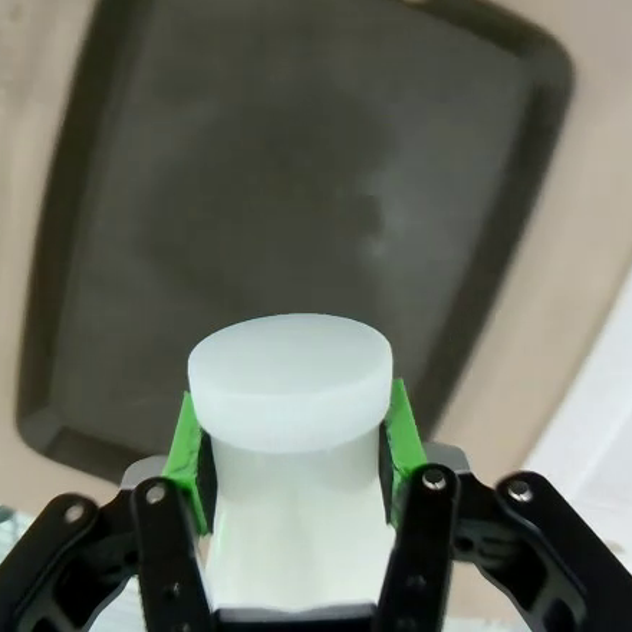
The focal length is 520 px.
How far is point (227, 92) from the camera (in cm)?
30.0
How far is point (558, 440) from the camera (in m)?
0.386
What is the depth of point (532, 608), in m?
0.088
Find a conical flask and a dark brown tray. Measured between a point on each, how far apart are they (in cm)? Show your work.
Conical flask: at (289, 375), depth ≈ 12.4 cm
Dark brown tray: at (303, 187), depth ≈ 31.9 cm
Difference in the image plane ≈ 8.9 cm
Depth difference = 31.9 - 12.4 = 19.5 cm
Distance = sqrt(difference in the image plane^2 + depth difference^2) = sqrt(8.9^2 + 19.5^2) = 21.4 cm
